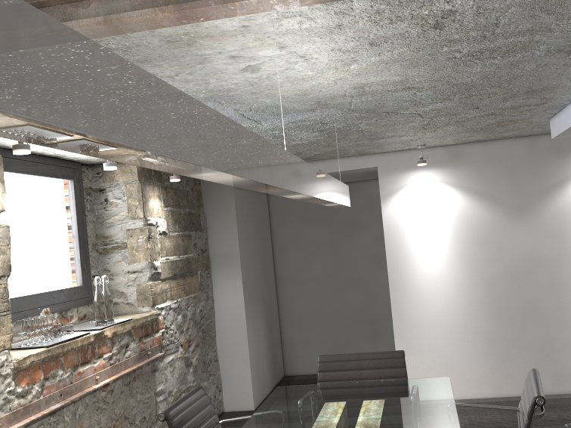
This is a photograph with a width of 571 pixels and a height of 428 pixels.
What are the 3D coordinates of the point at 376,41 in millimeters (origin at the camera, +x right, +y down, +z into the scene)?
(320, -604, 2348)

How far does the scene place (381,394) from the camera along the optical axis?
10.4ft

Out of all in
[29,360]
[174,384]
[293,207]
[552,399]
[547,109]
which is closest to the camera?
[29,360]

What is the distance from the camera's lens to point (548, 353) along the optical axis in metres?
5.46

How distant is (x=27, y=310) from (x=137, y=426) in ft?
3.37

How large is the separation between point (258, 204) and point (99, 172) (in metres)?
2.36

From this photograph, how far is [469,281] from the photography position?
5.59 m

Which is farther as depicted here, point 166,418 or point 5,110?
point 166,418

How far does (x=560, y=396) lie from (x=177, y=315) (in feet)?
10.3

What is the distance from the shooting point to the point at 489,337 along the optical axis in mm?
5555

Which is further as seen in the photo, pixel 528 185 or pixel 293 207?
pixel 293 207

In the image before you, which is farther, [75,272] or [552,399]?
[552,399]

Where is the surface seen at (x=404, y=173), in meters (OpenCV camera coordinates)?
(1.02, -0.35, 5.72)

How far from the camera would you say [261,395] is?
624 cm

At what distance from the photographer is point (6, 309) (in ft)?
10.1

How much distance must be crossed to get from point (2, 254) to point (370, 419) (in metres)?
1.79

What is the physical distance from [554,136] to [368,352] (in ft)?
7.04

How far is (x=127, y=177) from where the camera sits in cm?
474

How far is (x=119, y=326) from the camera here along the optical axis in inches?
161

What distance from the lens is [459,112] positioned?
4031mm

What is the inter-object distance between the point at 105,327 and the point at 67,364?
1.64 feet

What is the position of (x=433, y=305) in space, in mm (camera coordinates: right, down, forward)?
(1260, 776, 5649)

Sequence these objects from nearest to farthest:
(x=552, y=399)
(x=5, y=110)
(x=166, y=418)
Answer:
1. (x=5, y=110)
2. (x=166, y=418)
3. (x=552, y=399)
